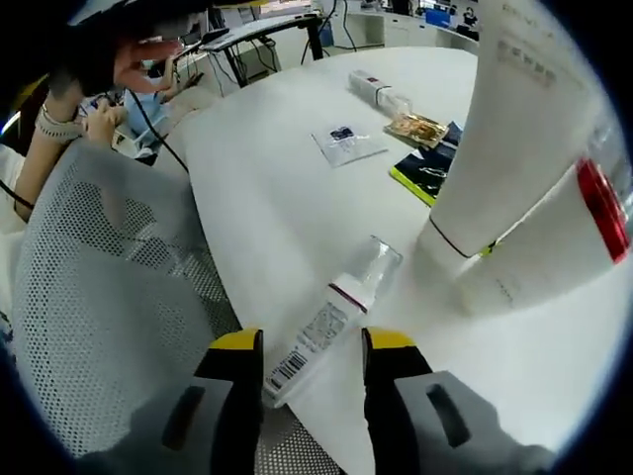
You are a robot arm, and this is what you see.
How much distance separates the camera from pixel <271, 90>?
0.306 metres
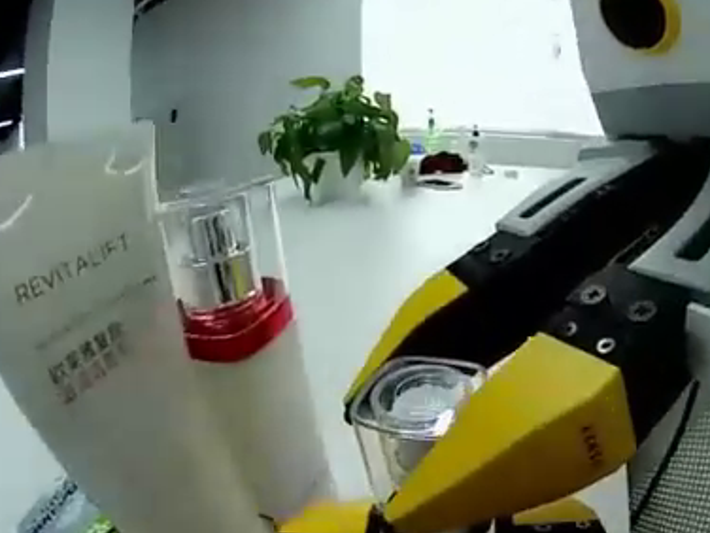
How much distance separates the camera from pixel <216, 4>?
2.591 metres
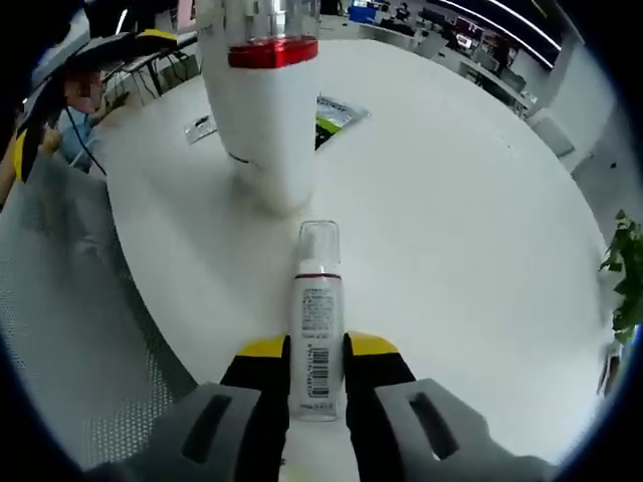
How much distance separates the camera from pixel <416, 299>?
0.146 metres
